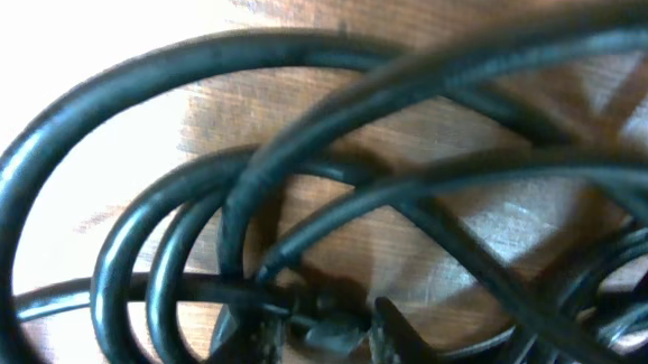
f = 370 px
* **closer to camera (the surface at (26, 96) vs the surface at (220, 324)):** The surface at (26, 96).
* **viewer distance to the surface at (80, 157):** 0.083 metres.
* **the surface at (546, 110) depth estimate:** 0.081 metres.
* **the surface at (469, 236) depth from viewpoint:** 0.091 metres.
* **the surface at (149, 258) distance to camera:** 0.094 metres.
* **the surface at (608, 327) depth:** 0.107 metres.
